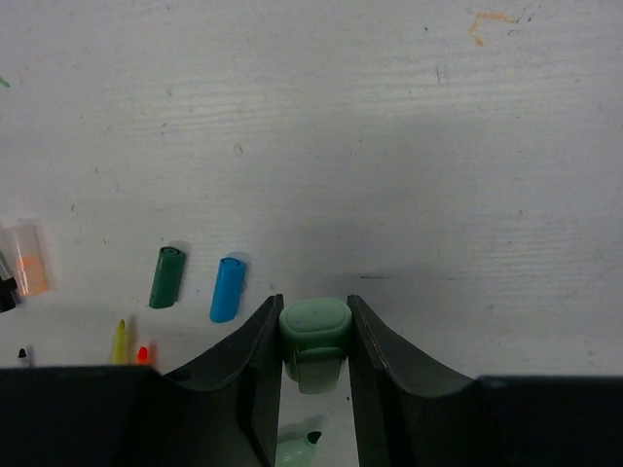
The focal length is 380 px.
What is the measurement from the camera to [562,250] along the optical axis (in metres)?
0.152

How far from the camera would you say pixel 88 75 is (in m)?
0.178

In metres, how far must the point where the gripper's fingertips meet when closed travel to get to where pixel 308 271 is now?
0.029

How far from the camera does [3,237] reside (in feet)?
0.705

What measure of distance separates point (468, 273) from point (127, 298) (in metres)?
0.175

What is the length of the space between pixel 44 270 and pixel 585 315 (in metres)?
0.272

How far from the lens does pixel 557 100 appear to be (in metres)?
0.139

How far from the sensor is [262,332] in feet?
0.329

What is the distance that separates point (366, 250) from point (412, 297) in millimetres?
29

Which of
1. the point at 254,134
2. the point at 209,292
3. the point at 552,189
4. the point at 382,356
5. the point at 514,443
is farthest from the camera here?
the point at 209,292

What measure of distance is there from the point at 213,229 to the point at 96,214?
67mm

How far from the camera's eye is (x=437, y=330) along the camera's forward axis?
0.564 feet

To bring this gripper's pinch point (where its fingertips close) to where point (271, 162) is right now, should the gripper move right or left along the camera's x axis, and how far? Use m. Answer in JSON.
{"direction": "left", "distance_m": 0.020}

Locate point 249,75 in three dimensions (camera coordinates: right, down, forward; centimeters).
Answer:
(-2.9, -6.9, 16.1)

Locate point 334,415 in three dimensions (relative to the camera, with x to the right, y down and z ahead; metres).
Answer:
(0.008, 0.091, 0.196)

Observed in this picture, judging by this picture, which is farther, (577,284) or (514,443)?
(577,284)

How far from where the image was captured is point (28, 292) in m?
0.215

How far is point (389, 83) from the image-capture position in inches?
5.90

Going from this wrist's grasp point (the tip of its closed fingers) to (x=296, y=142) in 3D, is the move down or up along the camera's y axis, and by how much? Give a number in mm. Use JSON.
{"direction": "up", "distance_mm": 59}

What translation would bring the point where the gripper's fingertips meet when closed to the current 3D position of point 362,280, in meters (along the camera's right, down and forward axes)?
(0.021, 0.001, 0.024)

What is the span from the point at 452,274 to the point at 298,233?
0.228 ft

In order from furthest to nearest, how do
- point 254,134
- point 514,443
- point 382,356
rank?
point 254,134, point 382,356, point 514,443

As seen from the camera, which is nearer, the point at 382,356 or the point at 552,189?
the point at 382,356

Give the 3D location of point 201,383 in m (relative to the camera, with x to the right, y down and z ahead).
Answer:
(-0.021, 0.025, 0.067)

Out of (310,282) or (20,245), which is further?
(20,245)

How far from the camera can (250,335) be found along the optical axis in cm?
9.8
